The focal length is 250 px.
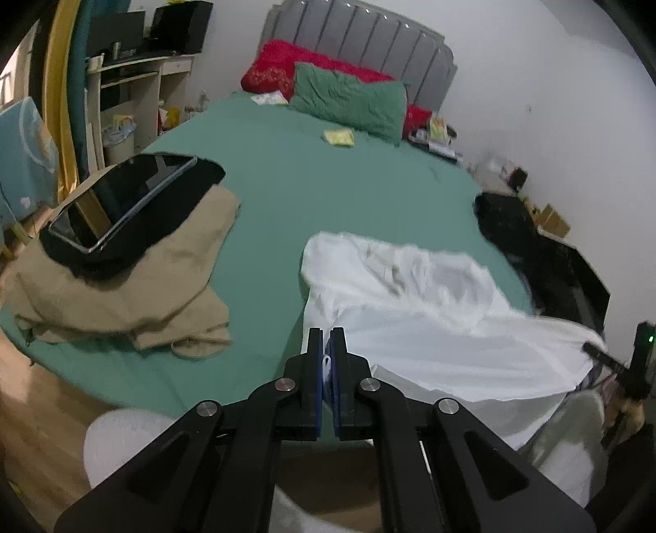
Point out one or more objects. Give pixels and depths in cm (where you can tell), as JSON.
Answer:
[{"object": "white garment", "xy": [418, 304]}, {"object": "bed", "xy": [328, 185], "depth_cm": 60.6}, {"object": "beige garment", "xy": [135, 283], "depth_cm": 21.4}]

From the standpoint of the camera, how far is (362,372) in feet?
0.277

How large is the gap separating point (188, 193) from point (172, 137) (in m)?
0.482

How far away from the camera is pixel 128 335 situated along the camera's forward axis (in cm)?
21.2

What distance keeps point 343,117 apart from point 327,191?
75.7cm

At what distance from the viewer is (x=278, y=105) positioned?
44.27 inches

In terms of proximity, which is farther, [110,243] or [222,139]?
[222,139]

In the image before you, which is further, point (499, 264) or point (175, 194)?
point (499, 264)

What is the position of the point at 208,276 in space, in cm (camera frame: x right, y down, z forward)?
(-15.7, 1.1, 31.9)

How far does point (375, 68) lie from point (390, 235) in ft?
5.315

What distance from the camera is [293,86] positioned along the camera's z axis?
44.51 inches

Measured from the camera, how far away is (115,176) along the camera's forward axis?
0.300 m

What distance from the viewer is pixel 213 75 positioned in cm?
135.4

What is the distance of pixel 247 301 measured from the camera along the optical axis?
325 mm

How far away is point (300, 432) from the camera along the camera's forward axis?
0.205 feet

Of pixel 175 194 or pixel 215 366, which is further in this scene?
pixel 175 194

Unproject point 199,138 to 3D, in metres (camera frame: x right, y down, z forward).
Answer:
(-0.380, -0.395, 0.631)

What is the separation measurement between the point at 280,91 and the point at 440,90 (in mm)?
1242
